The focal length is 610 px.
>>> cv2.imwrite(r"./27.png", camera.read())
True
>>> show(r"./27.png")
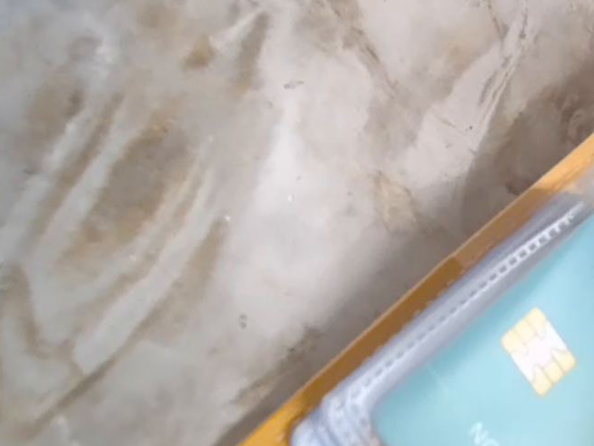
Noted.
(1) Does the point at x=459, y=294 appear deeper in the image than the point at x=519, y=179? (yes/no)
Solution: no
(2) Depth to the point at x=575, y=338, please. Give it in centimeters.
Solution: 9.1 cm
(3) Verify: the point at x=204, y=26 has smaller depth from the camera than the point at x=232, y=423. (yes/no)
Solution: no
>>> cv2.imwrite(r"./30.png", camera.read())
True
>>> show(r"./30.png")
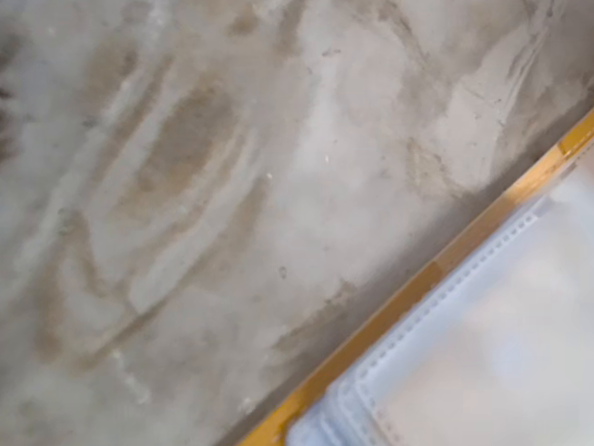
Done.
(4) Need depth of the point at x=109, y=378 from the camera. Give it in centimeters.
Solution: 9.8 cm
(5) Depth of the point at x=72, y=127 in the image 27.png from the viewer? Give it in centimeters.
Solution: 11.0 cm
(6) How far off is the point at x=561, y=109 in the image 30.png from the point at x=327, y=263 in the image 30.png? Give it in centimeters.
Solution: 7.7 cm
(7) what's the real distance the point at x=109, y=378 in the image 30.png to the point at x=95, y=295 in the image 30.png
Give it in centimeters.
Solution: 1.2 cm
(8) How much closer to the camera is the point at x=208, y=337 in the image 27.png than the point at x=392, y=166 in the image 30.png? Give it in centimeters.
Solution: 2.2 cm
